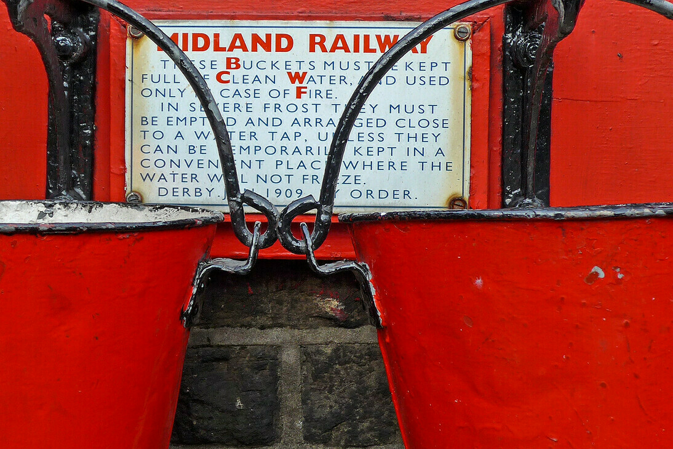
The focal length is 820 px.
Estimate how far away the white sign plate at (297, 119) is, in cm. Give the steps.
Edge pixels: (126, 112), (470, 117)
True size: about 37.0 cm
Size in pixels = sqrt((470 - 126)^2 + (117 - 112)^2) = 344 px
Depth = focal length * true size / size in pixels = 820 * 37.0 / 344 = 88.2 cm
